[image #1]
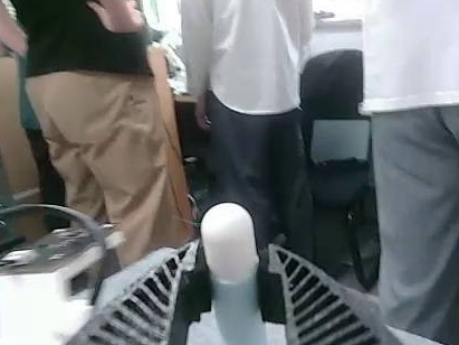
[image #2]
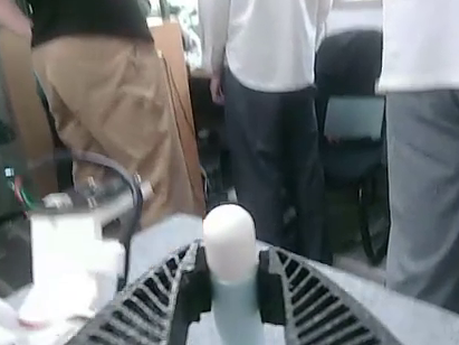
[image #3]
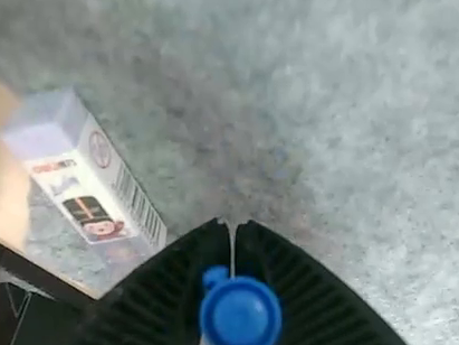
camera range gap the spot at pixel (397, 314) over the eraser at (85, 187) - 56 millimeters
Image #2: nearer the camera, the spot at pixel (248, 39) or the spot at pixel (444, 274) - the spot at pixel (444, 274)
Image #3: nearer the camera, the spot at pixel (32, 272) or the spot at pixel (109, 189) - the spot at pixel (109, 189)
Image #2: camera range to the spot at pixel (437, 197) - 748 millimeters
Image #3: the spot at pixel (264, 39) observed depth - 111 millimeters
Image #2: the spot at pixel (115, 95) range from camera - 1206 millimeters
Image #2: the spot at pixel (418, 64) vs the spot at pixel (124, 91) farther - the spot at pixel (124, 91)
